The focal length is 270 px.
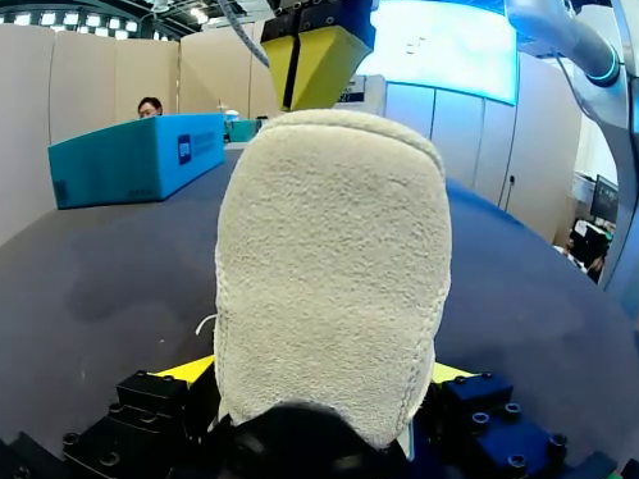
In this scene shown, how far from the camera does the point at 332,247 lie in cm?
6.2

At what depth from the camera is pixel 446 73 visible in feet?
4.29

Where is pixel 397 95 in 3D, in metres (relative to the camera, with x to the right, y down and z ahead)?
(0.619, -1.155, 1.879)

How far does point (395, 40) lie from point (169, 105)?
7.177 feet

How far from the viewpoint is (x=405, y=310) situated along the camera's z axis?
0.205 feet

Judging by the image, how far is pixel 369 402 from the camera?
6.1 centimetres

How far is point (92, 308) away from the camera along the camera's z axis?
154 millimetres

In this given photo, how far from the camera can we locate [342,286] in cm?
6.3

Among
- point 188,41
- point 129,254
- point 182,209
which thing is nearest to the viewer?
point 129,254

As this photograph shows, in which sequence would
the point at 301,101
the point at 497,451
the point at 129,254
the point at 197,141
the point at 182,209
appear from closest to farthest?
the point at 497,451
the point at 301,101
the point at 129,254
the point at 182,209
the point at 197,141

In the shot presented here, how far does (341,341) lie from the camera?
0.205ft

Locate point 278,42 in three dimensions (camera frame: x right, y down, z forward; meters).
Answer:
(-0.017, -0.085, 0.093)

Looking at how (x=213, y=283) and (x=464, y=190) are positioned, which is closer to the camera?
(x=213, y=283)

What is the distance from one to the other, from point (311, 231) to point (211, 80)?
2803 millimetres

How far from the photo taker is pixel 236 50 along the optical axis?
2.01 m

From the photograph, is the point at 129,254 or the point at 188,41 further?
the point at 188,41

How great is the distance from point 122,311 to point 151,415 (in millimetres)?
144

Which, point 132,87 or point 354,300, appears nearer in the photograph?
point 354,300

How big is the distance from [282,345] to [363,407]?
0.091ft

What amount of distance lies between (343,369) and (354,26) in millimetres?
115

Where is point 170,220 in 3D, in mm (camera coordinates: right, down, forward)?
(-193, -27, 314)

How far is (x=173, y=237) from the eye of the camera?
0.27 meters

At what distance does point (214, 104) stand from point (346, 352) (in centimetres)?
275.3
